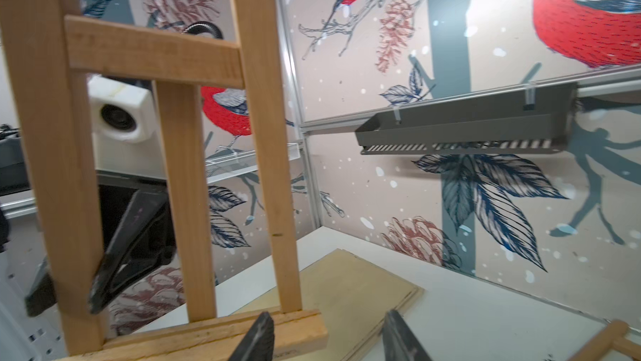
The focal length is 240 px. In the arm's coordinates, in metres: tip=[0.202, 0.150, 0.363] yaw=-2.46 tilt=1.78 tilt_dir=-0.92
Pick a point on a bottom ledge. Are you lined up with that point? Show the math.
Bottom ledge: at (181, 348)
Where the gripper would land, going straight down: below the image
Offset right in the image: about -0.105 m
Offset up in the image: about 0.047 m
Image right, in the arm's axes = (cos(yaw), sin(yaw)) = (cos(-2.46), sin(-2.46)) = (-0.777, -0.630)
Image up, in the arm's axes = (-sin(yaw), cos(yaw)) = (0.630, -0.777)
Move = offset right * image right + offset up * image up = -0.105 * (-0.777, -0.630) + 0.047 * (0.630, -0.777) = (0.111, 0.030) m
New position = tip + move = (0.202, 0.150) + (0.111, 0.030) = (0.313, 0.180) m
Distance to move = sqrt(0.111^2 + 0.030^2) = 0.115 m
Lined up (within 0.02 m)? 0.115 >= 0.02, so no
